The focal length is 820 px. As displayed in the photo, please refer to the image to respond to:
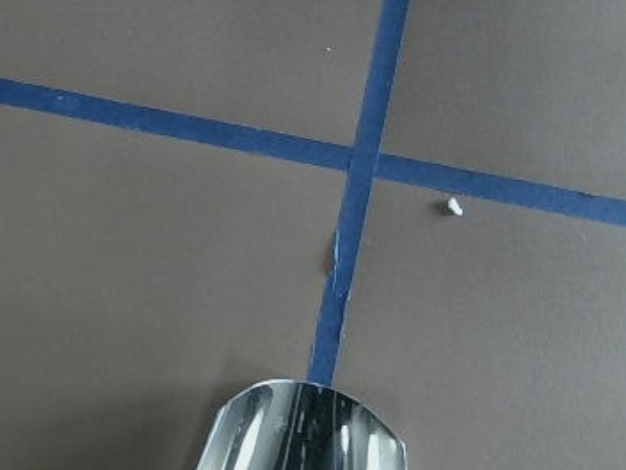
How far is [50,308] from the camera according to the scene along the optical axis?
12.37 inches

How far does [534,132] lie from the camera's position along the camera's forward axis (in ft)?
1.101

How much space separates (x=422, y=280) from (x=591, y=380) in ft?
0.249

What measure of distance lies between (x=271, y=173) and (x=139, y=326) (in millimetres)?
80

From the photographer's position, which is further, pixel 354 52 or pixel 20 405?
pixel 354 52

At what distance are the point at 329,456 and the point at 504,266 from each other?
0.101 meters

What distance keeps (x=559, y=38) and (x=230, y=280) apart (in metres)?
0.161

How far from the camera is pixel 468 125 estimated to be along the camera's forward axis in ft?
1.094

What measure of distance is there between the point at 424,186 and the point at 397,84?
0.041 meters

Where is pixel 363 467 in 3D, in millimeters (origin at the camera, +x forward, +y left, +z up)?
(307, -19, -86)

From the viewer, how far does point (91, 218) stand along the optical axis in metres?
0.318

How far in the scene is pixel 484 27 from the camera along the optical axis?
0.336 m

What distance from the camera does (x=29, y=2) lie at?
0.321 m

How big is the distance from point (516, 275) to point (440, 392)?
0.180 feet

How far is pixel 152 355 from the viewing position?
0.317 metres

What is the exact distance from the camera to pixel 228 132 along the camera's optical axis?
32.5cm

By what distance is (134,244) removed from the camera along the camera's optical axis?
31.9 centimetres

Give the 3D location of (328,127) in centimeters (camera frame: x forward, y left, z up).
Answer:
(32.8, -0.6, 4.2)

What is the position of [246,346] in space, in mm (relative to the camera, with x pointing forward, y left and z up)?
(320, 26, -44)
